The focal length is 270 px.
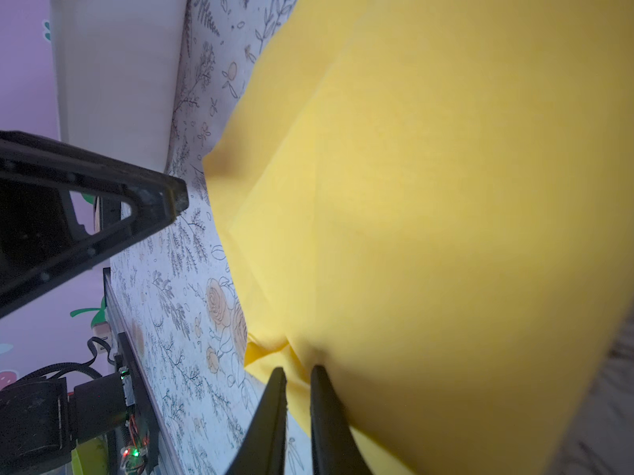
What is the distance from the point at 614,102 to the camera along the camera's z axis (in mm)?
46

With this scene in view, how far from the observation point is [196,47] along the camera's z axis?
6.19 inches

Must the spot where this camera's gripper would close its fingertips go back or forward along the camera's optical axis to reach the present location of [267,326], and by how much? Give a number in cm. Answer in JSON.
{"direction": "forward", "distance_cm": 2.3}

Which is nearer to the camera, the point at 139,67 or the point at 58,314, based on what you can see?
the point at 139,67

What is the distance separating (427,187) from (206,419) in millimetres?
210

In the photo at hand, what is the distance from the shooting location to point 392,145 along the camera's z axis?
0.212 feet

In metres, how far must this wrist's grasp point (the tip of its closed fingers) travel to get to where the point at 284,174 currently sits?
0.070

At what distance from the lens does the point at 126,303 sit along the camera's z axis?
0.391 metres

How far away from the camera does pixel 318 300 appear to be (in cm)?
9.4

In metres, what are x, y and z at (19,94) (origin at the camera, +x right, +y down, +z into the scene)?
(-0.495, -0.224, 0.402)

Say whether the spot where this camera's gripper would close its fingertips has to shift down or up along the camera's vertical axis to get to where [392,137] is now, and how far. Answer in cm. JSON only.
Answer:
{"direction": "up", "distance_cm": 7.1}

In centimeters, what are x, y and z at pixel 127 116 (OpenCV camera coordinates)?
(-12.5, -7.5, 16.5)

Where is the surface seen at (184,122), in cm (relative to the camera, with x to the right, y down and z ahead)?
(-9.4, -7.6, 17.9)

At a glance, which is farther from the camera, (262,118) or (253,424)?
(262,118)

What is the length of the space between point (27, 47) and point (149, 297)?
47.2 centimetres

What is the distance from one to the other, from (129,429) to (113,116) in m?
0.359

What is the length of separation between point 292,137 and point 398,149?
4.1cm

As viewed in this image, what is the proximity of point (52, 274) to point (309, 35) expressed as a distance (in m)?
0.117

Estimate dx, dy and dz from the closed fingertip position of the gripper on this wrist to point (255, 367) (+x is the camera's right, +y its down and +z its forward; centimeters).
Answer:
(-1.9, 0.5, 2.0)

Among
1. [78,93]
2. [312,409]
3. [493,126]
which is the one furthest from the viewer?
[78,93]

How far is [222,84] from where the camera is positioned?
13.8 cm

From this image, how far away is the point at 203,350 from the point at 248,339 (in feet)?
0.247

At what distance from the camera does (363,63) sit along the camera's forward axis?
0.068m

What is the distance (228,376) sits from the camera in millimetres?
157

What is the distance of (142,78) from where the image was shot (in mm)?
160

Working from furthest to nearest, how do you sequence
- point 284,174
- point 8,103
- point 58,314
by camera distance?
point 58,314 > point 8,103 > point 284,174
